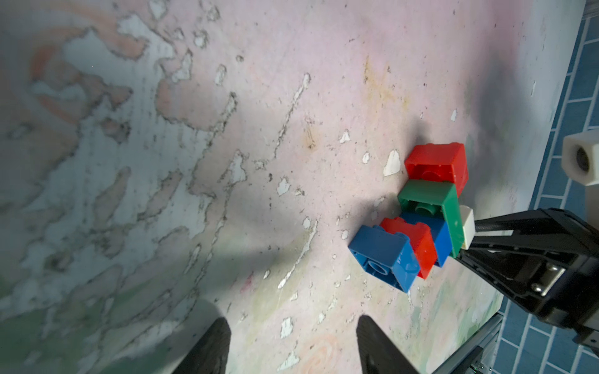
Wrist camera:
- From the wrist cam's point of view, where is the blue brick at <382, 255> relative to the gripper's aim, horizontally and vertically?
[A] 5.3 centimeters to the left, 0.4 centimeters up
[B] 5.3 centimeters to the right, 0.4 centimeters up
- [B] 5.3 centimeters to the right, 0.4 centimeters up
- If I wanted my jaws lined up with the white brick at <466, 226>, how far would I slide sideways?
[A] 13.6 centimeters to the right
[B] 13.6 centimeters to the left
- [A] 13.6 centimeters to the right
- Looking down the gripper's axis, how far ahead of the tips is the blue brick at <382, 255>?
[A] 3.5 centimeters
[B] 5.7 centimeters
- [A] 3.5 centimeters
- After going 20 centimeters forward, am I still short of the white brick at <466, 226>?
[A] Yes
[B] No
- [B] No
